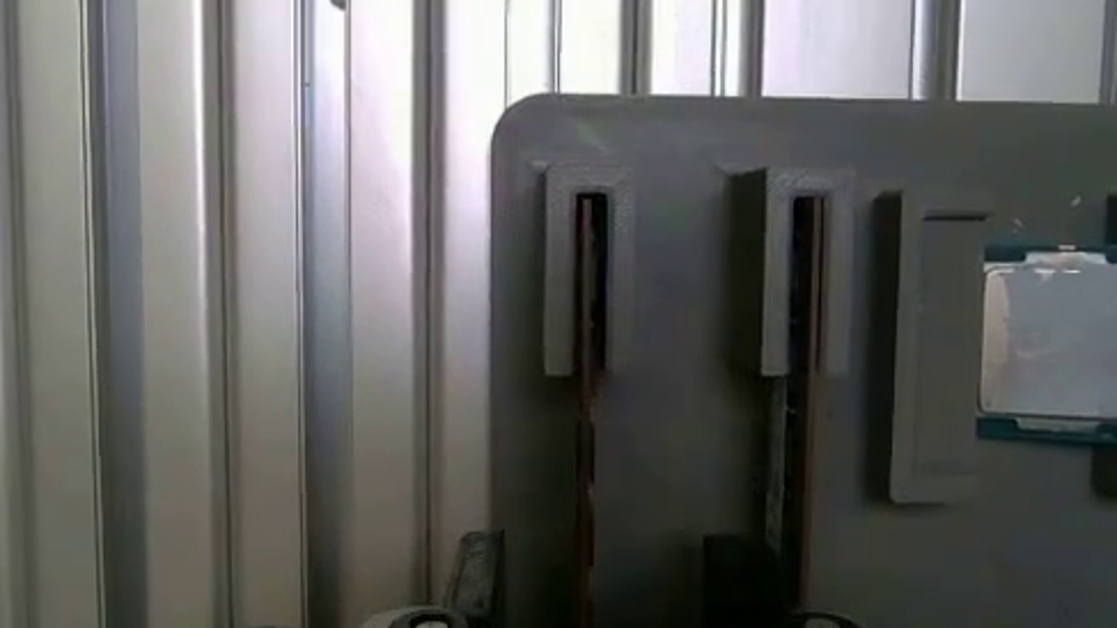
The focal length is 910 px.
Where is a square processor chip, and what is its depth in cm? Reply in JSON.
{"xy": [1076, 319], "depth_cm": 16.6}
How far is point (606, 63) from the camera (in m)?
0.174
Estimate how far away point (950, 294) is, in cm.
16.5
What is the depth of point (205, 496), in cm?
17.9
